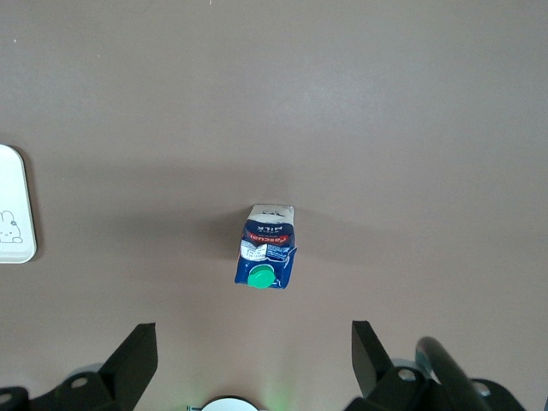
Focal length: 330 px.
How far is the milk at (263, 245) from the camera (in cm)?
42.4
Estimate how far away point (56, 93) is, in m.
0.559
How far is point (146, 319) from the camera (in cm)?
65.9
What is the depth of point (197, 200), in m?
0.603
